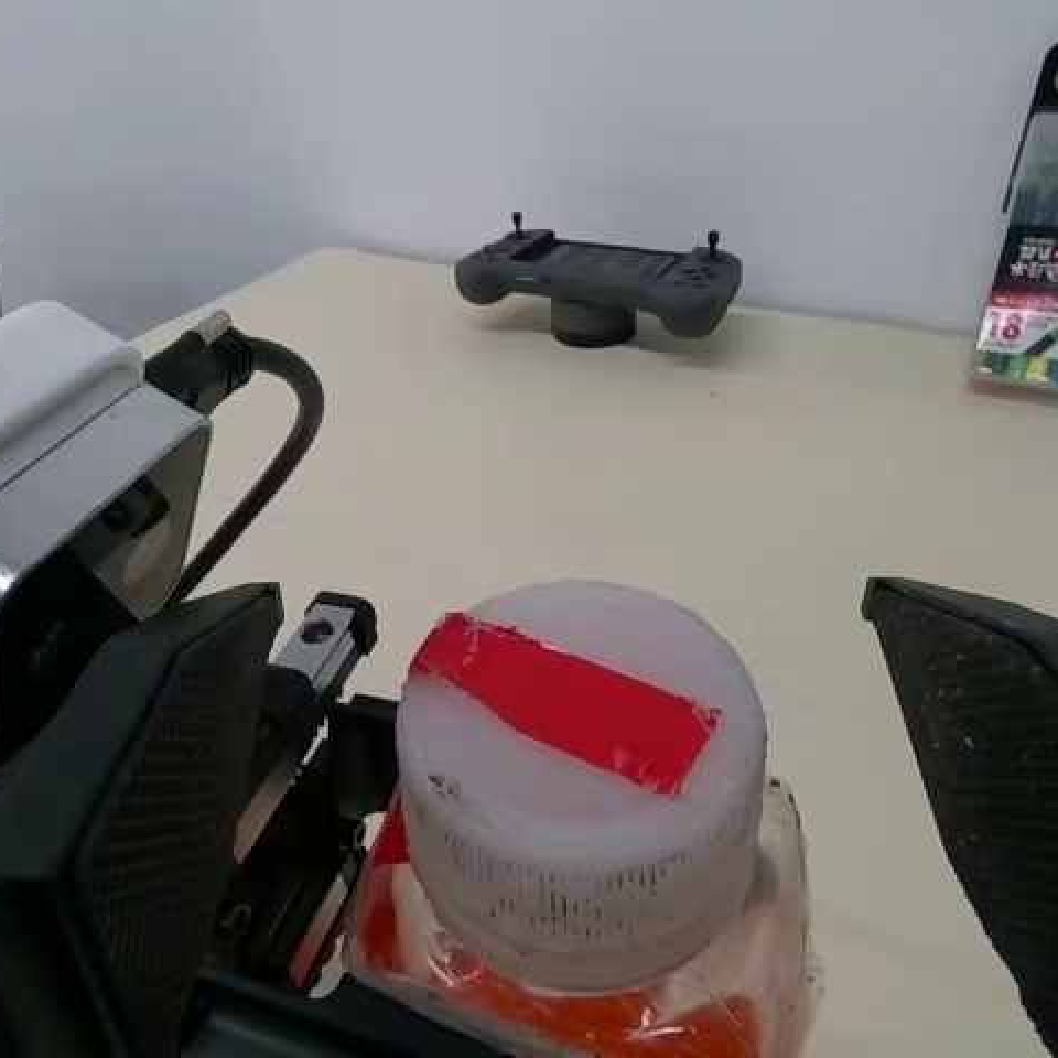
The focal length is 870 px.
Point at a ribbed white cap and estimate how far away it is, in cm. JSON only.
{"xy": [578, 880], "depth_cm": 8.3}
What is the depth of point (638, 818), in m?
0.084
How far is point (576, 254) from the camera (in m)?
0.669
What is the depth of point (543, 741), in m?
0.091
